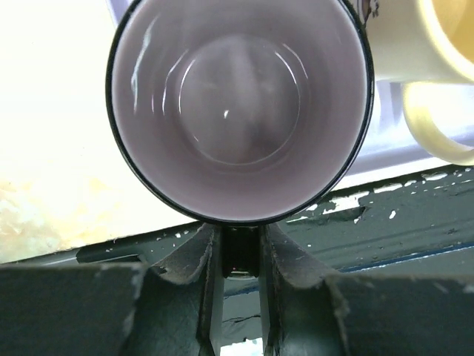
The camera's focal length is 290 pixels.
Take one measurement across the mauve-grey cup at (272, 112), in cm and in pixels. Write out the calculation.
Actual size ≈ 8.2 cm
Edge pixels: (108, 112), (370, 112)
Apparent size = 370 - 108 = 262 px
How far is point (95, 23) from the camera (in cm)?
16.8
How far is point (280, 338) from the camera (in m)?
0.070
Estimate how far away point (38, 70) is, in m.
0.176
